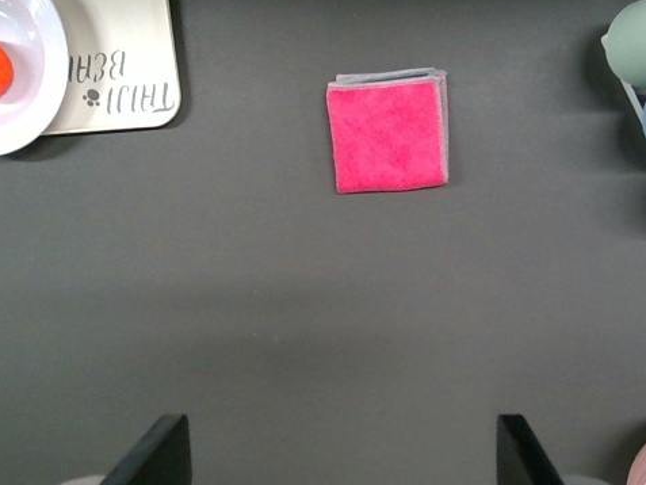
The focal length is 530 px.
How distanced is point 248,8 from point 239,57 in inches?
2.01

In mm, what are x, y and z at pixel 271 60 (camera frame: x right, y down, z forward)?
(-54, -196, 571)

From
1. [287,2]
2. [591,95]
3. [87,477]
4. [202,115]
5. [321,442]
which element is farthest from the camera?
[87,477]

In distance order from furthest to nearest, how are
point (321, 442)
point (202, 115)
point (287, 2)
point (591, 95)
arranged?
point (321, 442)
point (202, 115)
point (287, 2)
point (591, 95)

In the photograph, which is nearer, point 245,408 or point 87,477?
point 245,408

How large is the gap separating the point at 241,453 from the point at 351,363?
18.9cm

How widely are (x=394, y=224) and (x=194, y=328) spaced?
27.3 cm

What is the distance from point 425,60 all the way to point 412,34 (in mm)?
30

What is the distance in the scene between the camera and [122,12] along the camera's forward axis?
23.22 inches

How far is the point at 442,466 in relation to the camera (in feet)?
2.043

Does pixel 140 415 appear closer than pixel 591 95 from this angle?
No

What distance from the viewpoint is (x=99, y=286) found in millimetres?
658

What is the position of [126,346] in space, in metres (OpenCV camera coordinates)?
(-0.241, 0.128, 0.666)

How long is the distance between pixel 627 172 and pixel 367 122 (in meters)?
0.279

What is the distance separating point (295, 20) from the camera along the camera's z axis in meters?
0.559

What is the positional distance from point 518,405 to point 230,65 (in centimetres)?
50.4

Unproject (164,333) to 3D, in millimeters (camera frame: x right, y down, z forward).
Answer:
(-192, 112, 654)

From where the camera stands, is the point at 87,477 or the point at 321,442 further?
the point at 87,477

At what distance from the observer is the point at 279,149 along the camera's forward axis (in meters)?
0.587

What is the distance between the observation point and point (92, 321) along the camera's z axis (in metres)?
0.668

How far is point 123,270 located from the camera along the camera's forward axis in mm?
648

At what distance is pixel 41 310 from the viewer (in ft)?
2.226

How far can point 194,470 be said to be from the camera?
683mm
